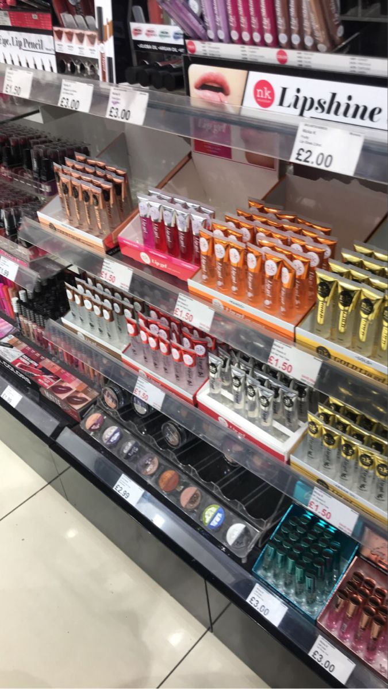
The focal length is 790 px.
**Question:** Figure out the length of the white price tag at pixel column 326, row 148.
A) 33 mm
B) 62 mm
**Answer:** B) 62 mm

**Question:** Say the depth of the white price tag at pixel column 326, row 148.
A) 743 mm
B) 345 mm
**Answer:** A) 743 mm

